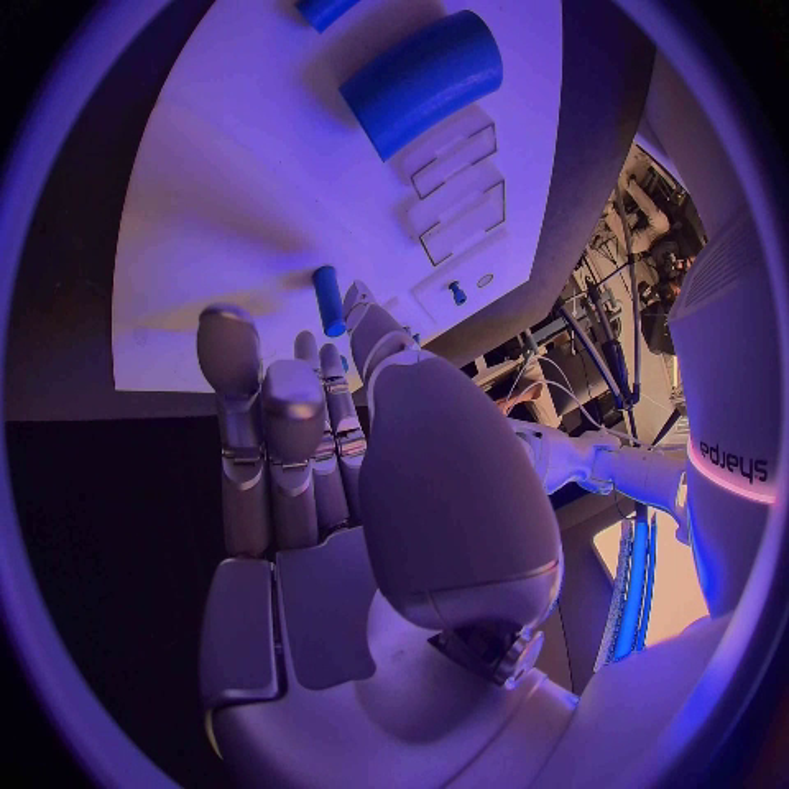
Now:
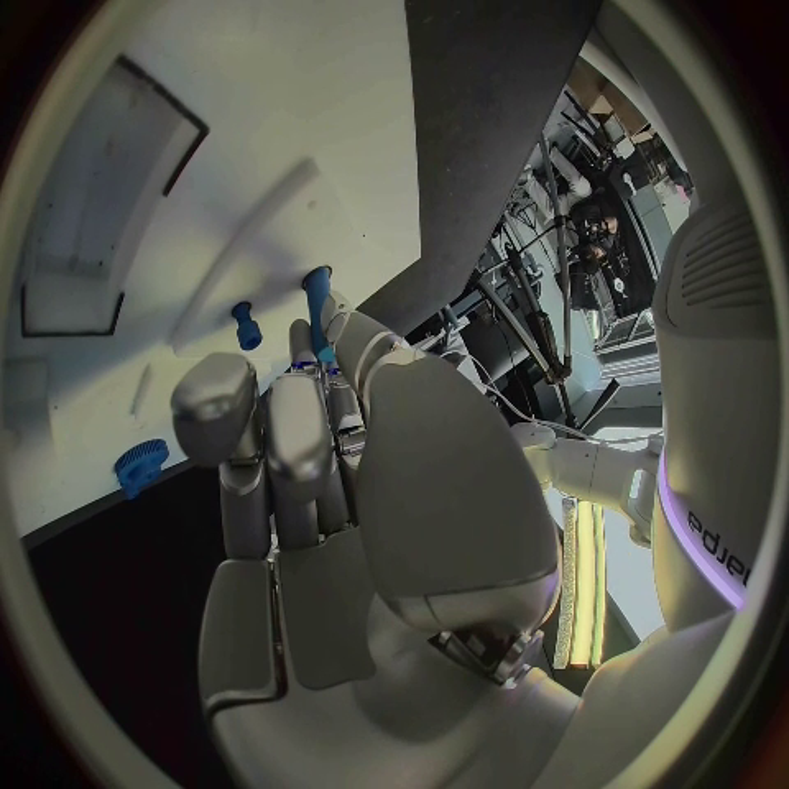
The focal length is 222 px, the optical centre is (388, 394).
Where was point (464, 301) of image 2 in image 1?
[546, 328]
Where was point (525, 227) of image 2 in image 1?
[606, 261]
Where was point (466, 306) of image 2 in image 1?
[547, 333]
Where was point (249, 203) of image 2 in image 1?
[483, 237]
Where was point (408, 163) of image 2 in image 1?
[538, 230]
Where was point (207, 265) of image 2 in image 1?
[457, 257]
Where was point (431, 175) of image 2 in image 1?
[545, 234]
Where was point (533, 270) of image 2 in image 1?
[612, 305]
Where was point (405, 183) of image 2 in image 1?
[534, 238]
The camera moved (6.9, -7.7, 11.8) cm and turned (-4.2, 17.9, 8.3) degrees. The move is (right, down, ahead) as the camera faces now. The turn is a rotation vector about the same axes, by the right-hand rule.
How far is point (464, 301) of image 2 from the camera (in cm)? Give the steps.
Same point in image 1: (546, 328)
Lens distortion: too large to triangulate
Depth ≈ 125.2 cm
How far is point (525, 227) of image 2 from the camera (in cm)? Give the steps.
Same point in image 1: (606, 261)
Lens distortion: too large to triangulate
Depth ≈ 208.9 cm
